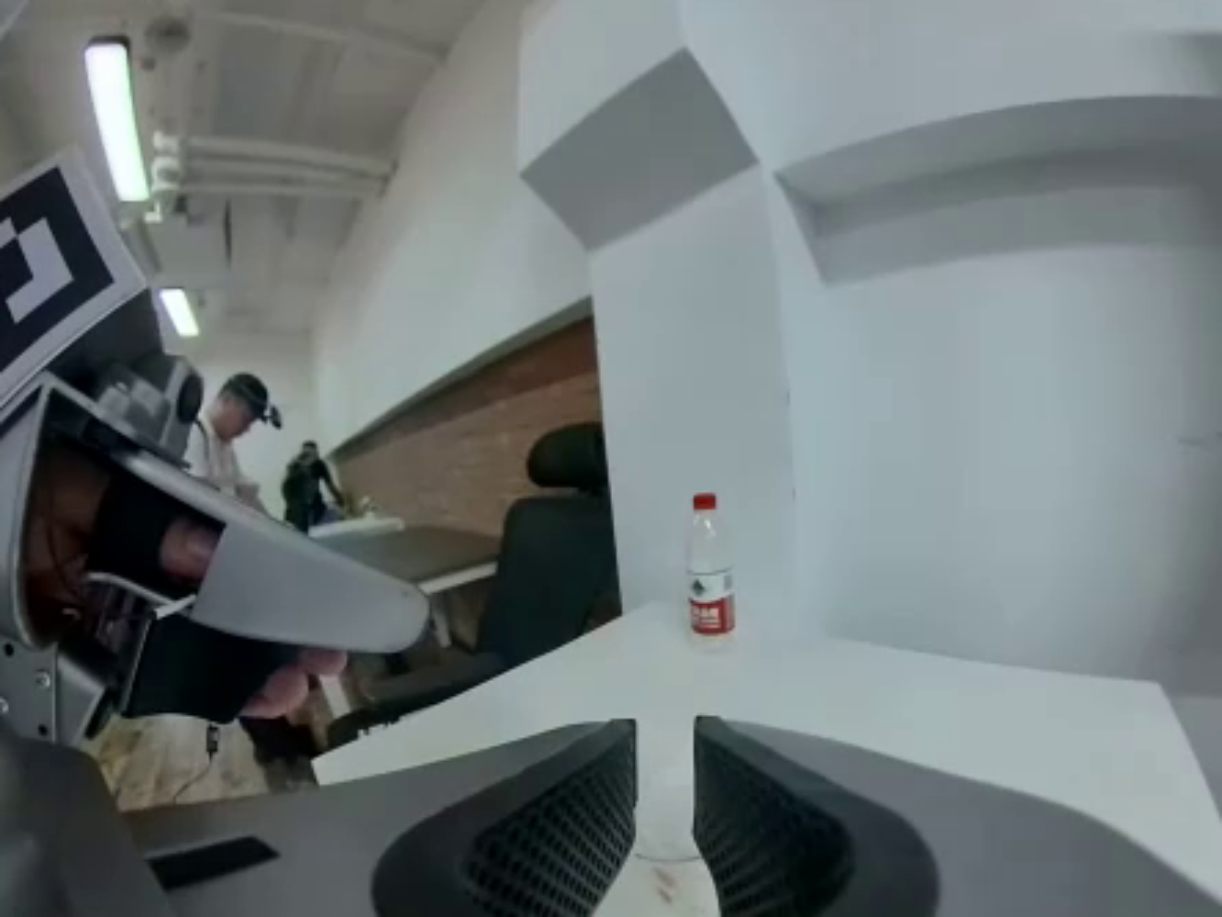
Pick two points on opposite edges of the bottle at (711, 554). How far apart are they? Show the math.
True span: about 19.7 cm
Edge pixels: (711, 494), (711, 643)
Span in the image = 643 - 494 = 149 px
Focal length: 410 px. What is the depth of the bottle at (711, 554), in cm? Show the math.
Distance = focal length * true span / span in the image = 410 * 19.7 / 149 = 54.2 cm
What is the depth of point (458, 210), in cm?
119.3
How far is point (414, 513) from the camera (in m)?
2.222
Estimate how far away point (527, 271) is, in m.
0.988
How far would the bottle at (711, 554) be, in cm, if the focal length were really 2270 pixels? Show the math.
Distance = focal length * true span / span in the image = 2270 * 19.7 / 149 = 300.1 cm
